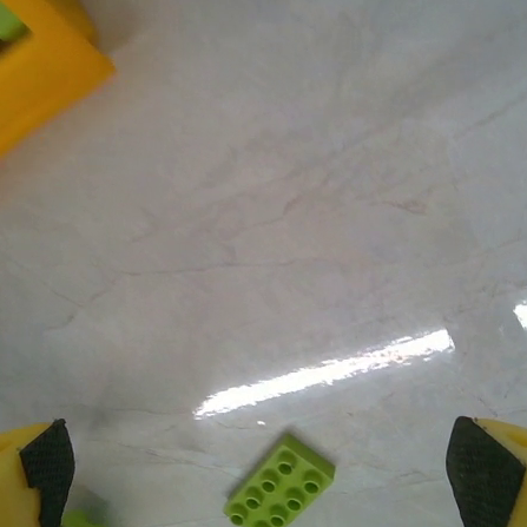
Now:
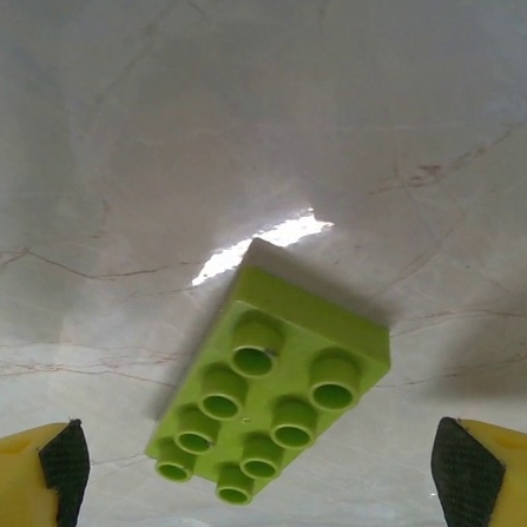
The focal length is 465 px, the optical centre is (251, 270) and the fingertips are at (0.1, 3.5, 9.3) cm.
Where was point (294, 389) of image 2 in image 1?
[297, 484]
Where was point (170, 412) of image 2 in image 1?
[242, 490]
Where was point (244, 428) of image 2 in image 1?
[272, 502]
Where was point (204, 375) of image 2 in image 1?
[263, 473]
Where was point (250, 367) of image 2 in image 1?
[283, 471]
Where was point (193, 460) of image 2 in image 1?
[247, 514]
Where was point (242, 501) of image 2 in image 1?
out of view
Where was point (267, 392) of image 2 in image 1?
[286, 484]
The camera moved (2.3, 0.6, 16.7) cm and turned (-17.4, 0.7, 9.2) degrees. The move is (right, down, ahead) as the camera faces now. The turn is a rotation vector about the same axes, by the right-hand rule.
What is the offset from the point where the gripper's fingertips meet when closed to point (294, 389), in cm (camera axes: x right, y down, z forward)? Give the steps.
Same point in image 1: (297, 484)
Lens distortion: small
Corrected for the turn = (297, 484) rotated by (17.4, -0.7, -9.2) degrees = (308, 322)
Shift in y = 322 - 389 = -67 px
Pixels from centre = 322 - 270 = 52 px
Depth = (focal length * move down - pixels from centre * move ahead) / shift = (465 * 0.6 - 52 * 16.7) / (-67) = (279 - 868.4) / (-67) = -589.4 / (-67) = 8.8 cm
Right of the camera = (x - centre x) * depth / focal length = (294 - 251) * 8.8 / 465 = 0.8 cm
Down from the camera = (y - centre y) * depth / focal length = (389 - 270) * 8.8 / 465 = 2.3 cm
From the fingertips = (right, down, depth) - fingertips = (0.8, 2.3, 8.8) - (0.1, 3.5, 9.3) = (0.7, -1.2, -0.5) cm
Is that point where the fingertips would close? maybe
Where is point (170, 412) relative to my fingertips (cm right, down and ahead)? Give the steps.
Same point in image 1: (242, 490)
Lens distortion: small
Corrected for the turn = (242, 490) rotated by (17.4, -0.7, -9.2) degrees = (259, 334)
Shift in x = 259 - 170 = 89 px
Pixels from centre = 259 - 251 = 8 px
Depth = (focal length * move right - pixels from centre * move ahead) / shift = (465 * 2.3 - 8 * 16.7) / 89 = (1069.5 - 133.6) / 89 = 935.9 / 89 = 10.5 cm
Right of the camera = (x - centre x) * depth / focal length = (170 - 251) * 10.5 / 465 = -1.8 cm
Down from the camera = (y - centre y) * depth / focal length = (412 - 270) * 10.5 / 465 = 3.2 cm
From the fingertips = (right, down, depth) - fingertips = (-1.8, 3.2, 10.5) - (0.1, 3.5, 9.3) = (-1.9, -0.3, 1.2) cm
Is that point where the fingertips would close? maybe
